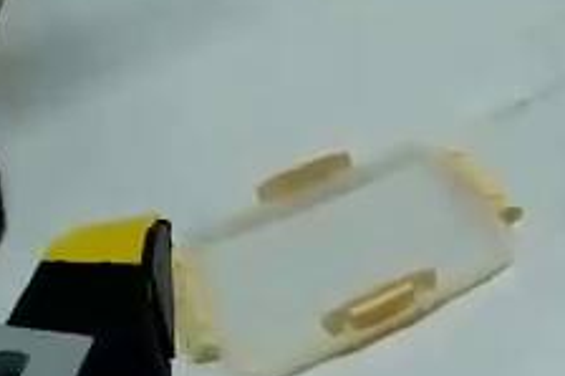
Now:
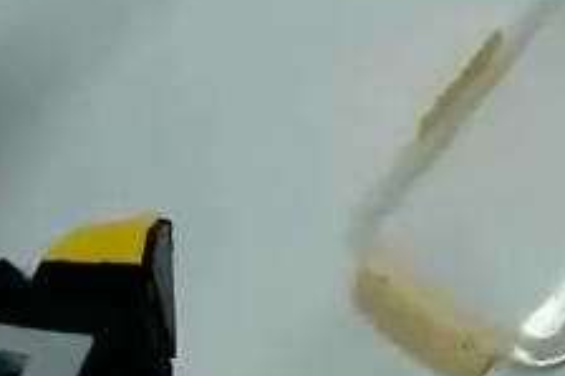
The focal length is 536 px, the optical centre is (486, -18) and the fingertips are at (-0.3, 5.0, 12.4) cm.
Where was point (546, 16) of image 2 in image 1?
[406, 163]
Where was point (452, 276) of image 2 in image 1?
[229, 299]
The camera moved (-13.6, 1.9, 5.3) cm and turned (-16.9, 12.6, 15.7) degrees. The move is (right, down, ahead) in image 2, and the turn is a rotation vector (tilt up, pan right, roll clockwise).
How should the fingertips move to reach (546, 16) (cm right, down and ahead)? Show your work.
Same point in image 1: (406, 163)
Lens distortion: small
With the camera's turn undone = (406, 163) rotated by (16.9, -12.6, -15.7) degrees = (320, 35)
Shift in x = 320 - 546 = -226 px
Pixels from centre = 320 - 486 = -166 px
Depth = (focal length · move right - pixels from centre · move ahead) / shift = (536 · (-13.6) - (-166) · 5.3) / (-226) = (-7289.6 - (-879.8)) / (-226) = -6409.8 / (-226) = 28.4 cm
Right of the camera = (x - centre x) · depth / focal length = (546 - 486) · 28.4 / 536 = 3.2 cm
Down from the camera = (y - centre y) · depth / focal length = (16 - (-18)) · 28.4 / 536 = 1.8 cm
Offset = (right, down, depth) - fingertips = (3.2, 1.8, 28.4) - (-0.3, 5.0, 12.4) = (3.5, -3.2, 16.0) cm
If I closed now, would that point be between the fingertips? no
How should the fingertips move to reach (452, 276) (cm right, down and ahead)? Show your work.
Same point in image 1: (229, 299)
Lens distortion: too large to triangulate
Depth ≈ 19.4 cm
Right of the camera ≈ -1.4 cm
Down from the camera ≈ 12.0 cm
Offset = (right, down, depth) - fingertips = (-1.4, 12.0, 19.4) - (-0.3, 5.0, 12.4) = (-1.1, 7.0, 7.0) cm
If I closed now, would that point be between the fingertips? no
